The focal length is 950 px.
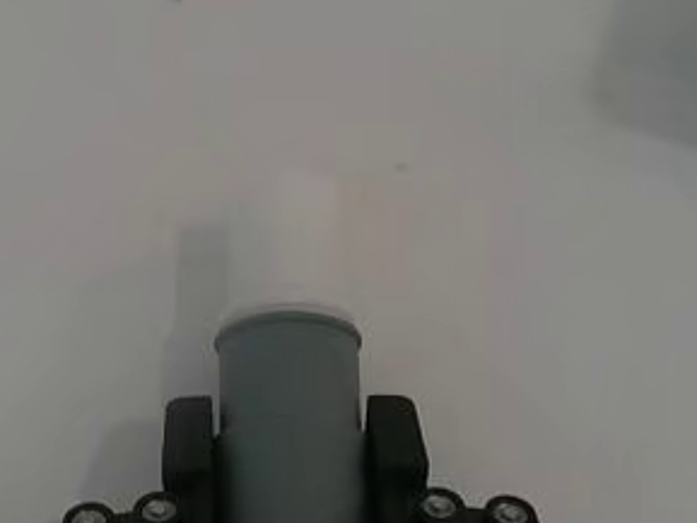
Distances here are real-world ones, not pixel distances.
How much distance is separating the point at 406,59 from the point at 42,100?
87mm

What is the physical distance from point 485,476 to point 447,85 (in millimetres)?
97

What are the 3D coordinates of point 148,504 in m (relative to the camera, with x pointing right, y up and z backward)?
(-0.033, -0.040, -0.151)

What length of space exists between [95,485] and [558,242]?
0.112 m

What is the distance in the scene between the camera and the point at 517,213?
0.217 meters

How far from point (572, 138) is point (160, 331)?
106 millimetres

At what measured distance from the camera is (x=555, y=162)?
22.5cm

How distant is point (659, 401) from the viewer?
19.6 centimetres

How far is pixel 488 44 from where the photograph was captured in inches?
9.45

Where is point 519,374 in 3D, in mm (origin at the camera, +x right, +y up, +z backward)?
(35, -23, -197)

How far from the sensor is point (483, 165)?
0.223 m

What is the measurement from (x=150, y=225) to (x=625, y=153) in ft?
0.361

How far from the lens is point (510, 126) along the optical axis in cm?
22.9

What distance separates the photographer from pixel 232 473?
0.522 ft

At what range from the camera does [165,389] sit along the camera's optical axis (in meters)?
0.184

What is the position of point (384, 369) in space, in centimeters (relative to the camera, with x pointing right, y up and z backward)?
(0.7, -2.2, -19.2)

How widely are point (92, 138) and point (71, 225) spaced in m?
0.023

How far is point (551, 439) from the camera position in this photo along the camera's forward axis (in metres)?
0.190
